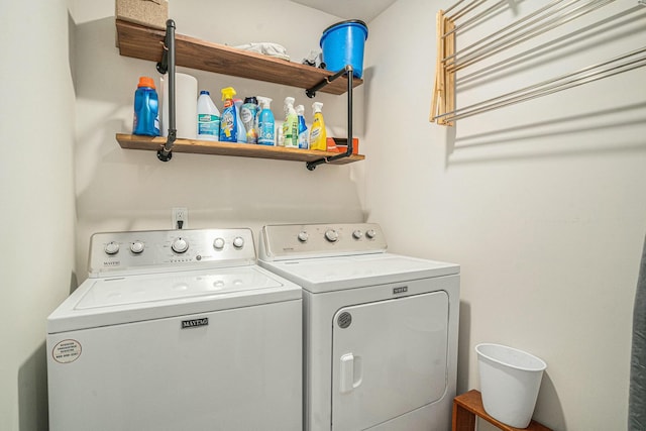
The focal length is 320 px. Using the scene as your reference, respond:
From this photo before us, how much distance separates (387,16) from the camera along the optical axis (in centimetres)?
208

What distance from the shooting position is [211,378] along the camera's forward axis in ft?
3.27

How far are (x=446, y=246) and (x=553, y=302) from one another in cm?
54

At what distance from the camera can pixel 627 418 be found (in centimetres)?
100

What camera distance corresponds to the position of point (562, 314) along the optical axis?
3.98 feet

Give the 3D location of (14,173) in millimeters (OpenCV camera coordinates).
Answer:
(-816, -112, 841)

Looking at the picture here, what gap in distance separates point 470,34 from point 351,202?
1.17 metres

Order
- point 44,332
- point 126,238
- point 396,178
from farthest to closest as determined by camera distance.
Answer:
point 396,178 → point 126,238 → point 44,332

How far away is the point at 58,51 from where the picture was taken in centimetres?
120

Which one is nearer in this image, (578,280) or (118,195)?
(578,280)

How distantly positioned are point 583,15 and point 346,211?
1.50 meters

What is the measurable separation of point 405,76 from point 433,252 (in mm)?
1066

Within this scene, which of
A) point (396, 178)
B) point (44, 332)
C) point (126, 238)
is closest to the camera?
point (44, 332)

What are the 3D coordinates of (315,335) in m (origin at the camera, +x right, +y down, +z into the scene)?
(-0.03, 0.43, 1.15)

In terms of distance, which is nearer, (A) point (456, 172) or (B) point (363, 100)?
(A) point (456, 172)

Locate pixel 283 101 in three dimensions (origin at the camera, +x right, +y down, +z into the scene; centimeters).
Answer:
(-25, -71, 197)

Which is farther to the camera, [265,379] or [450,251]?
[450,251]

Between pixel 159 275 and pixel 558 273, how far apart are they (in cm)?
163

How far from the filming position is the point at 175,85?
1362 mm

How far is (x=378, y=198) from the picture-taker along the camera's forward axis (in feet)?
7.11

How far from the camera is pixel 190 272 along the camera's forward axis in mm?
1459

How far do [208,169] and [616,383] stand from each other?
6.41 feet

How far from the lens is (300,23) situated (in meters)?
2.03
